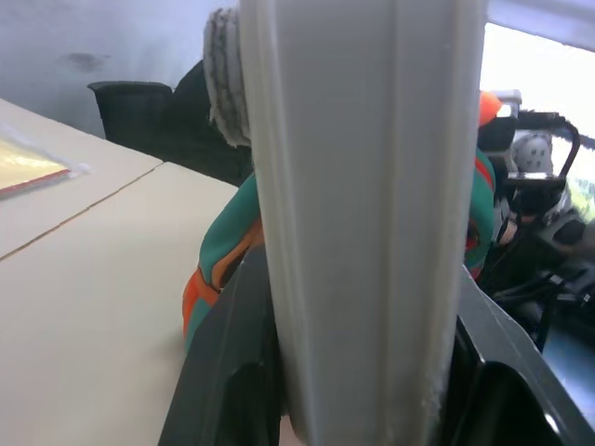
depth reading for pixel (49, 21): 32 inches
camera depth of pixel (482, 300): 3 inches
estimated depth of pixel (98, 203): 18 inches
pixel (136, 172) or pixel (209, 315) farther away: Pixel (136, 172)
